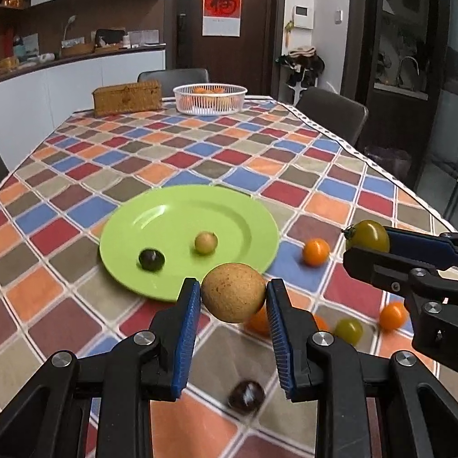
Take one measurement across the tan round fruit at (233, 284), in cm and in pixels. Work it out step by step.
Actual span ≈ 2.7 cm
Edges: (230, 323), (235, 263)
Apparent span = √((235 - 230)² + (323 - 263)²) = 60 px
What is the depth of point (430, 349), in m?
0.069
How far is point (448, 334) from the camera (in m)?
0.066
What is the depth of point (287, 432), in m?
0.164
